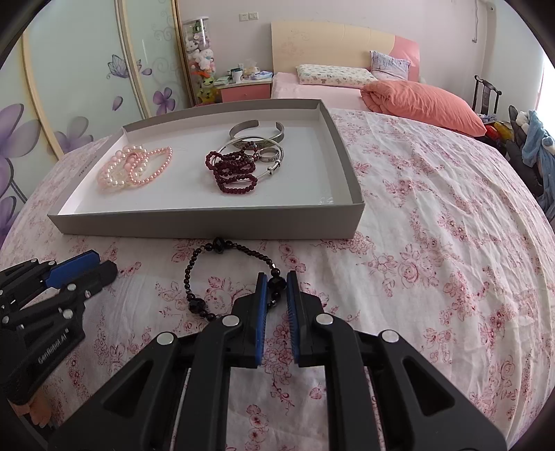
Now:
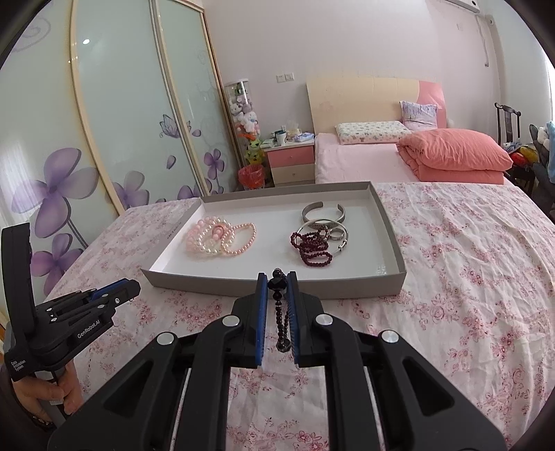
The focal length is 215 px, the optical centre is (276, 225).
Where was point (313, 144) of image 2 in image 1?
[270, 82]
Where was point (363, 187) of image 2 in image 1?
[311, 106]
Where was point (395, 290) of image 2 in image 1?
[347, 231]
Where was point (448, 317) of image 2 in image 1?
[424, 280]
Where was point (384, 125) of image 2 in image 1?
[349, 70]
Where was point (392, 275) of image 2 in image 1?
[343, 207]
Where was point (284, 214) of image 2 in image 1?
[210, 135]
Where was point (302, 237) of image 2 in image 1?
[223, 157]
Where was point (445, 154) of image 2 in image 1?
[414, 104]
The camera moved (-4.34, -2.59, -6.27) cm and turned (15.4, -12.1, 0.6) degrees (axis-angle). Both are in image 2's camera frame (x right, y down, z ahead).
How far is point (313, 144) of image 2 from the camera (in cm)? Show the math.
In image 1: (270, 82)
Lens distortion: too large to triangulate
Depth: about 179.0 cm
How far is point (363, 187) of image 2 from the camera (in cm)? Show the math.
In image 1: (311, 106)
Lens distortion: too large to triangulate
Depth: about 33.6 cm
